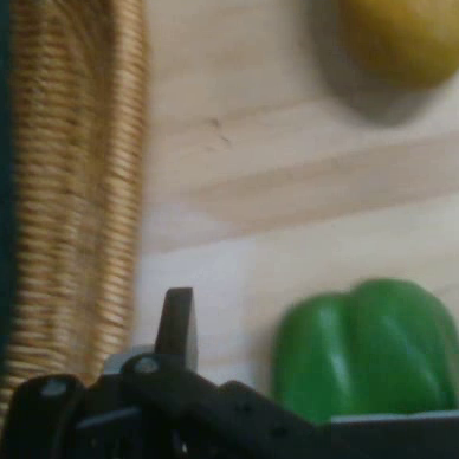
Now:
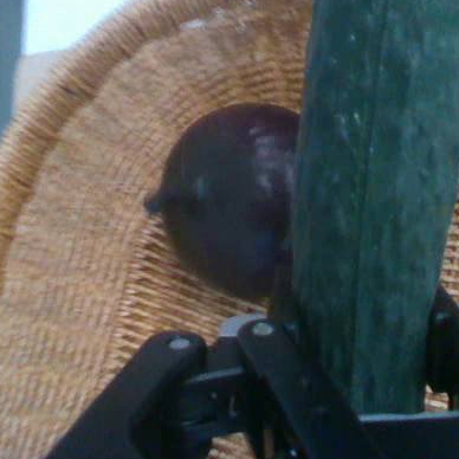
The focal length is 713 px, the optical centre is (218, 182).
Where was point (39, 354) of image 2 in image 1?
out of view
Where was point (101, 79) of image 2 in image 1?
out of view
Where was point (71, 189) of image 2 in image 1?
out of view
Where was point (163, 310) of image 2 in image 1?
out of view
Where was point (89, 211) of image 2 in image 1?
out of view
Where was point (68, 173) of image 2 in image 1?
out of view
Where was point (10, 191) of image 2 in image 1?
out of view
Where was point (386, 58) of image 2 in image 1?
out of view
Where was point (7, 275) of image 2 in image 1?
out of view
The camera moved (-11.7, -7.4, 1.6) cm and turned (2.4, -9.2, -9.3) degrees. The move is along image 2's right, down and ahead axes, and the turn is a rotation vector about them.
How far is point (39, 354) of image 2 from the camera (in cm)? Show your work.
In image 1: out of view, so can't triangulate
Depth by eye ≈ 31.3 cm
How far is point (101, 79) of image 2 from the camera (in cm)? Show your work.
In image 1: out of view, so can't triangulate
Depth by eye ≈ 31.1 cm
